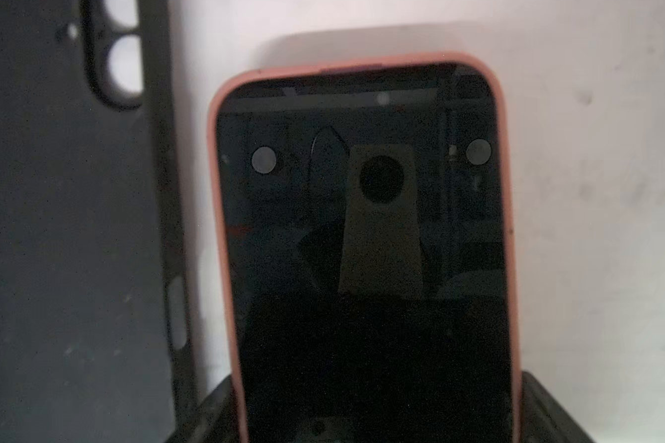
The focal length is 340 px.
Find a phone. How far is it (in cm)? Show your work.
Location: (365, 242)
Edges: (224, 297), (513, 273)
Size in pixels = √((513 - 224)² + (297 - 273)²) = 290 px
Real size ≈ 6.8 cm
Distance from the camera = focal length · real size / size in pixels = 340 · 6.8 / 290 = 8.0 cm
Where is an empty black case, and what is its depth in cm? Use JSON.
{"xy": [34, 214], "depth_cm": 8.8}
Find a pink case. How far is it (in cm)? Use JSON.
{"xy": [370, 63], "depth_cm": 7.4}
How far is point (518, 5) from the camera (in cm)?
8.4
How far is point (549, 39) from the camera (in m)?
0.084
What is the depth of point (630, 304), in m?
0.089
